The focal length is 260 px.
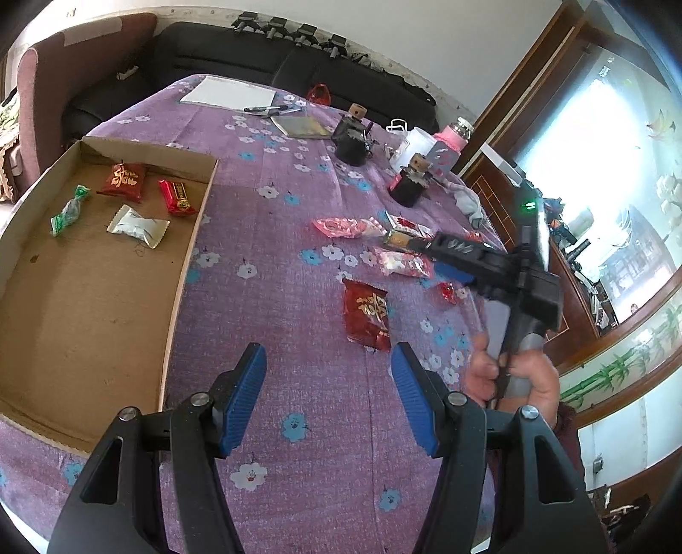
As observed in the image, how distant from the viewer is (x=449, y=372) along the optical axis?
278 mm

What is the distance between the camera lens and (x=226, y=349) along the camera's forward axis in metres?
0.192

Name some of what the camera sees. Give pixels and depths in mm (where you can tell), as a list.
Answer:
- cardboard tray (192, 239): 192 mm
- red packet (124, 181): 200 mm
- white packet (137, 224): 190 mm
- purple flowered tablecloth (299, 448): 170 mm
- green wrapped candy (68, 211)
- red bar (177, 198): 226 mm

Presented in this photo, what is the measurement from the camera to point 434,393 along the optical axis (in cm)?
8.0

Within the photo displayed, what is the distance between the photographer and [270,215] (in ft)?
0.971

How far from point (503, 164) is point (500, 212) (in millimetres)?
289

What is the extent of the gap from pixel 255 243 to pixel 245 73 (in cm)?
137.4

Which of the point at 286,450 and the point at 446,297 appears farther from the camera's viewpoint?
the point at 446,297

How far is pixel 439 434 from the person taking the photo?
0.212 ft

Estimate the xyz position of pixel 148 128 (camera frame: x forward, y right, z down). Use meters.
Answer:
(0.286, -0.280, -0.235)

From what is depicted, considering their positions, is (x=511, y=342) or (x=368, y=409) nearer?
(x=511, y=342)

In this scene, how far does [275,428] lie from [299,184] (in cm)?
30.2

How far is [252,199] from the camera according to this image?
0.977 ft

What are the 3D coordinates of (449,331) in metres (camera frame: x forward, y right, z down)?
(0.318, 0.161, 0.069)

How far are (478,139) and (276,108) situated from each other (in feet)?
5.015

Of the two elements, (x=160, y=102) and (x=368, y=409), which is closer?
(x=368, y=409)

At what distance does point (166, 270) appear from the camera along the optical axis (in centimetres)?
19.9

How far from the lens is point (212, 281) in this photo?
0.220 m
